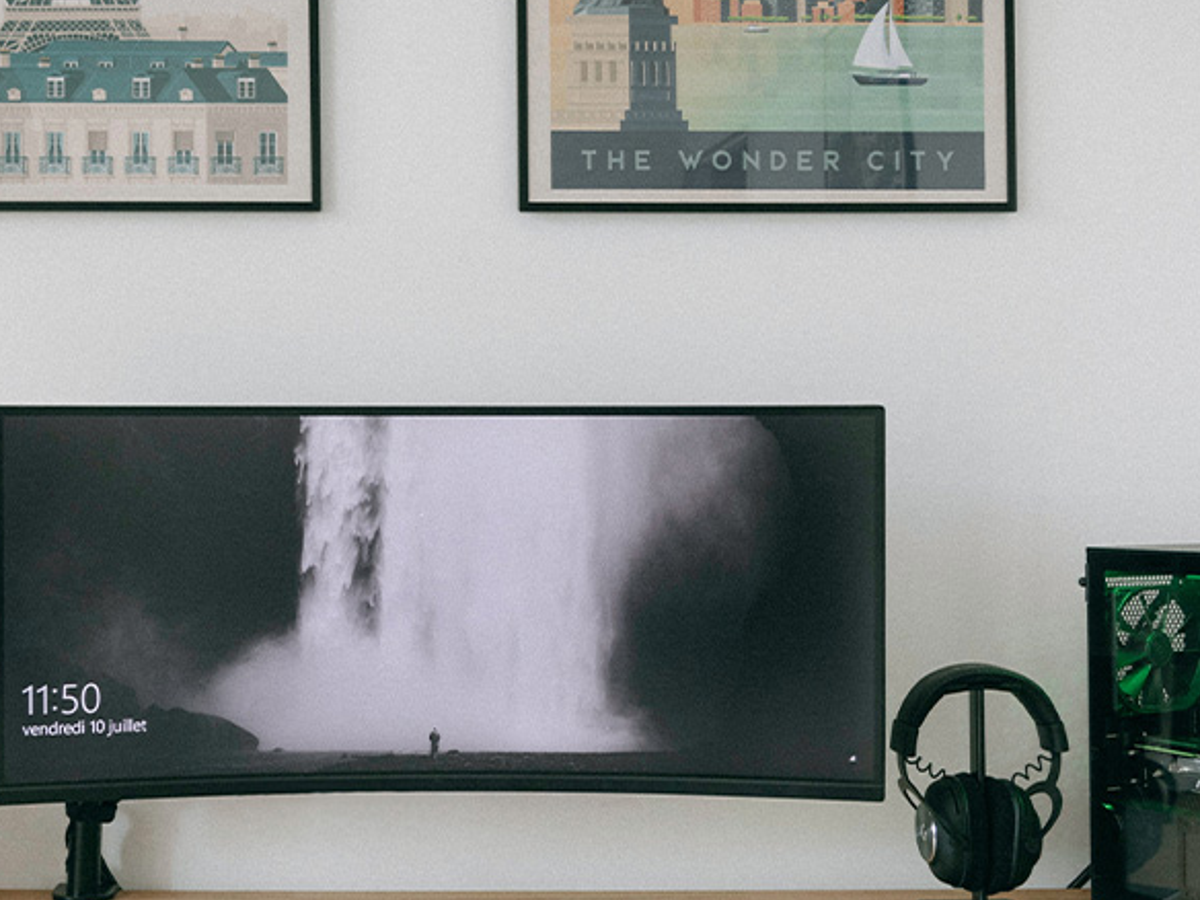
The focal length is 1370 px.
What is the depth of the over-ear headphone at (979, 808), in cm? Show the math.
Edges: (979, 662), (979, 899)
Physical span across the view ≈ 27.5 cm
Span in pixels = 899 - 662 = 237 px
Distance from the camera = focal length × physical span / span in pixels = 1370 × 27.5 / 237 = 159.0 cm
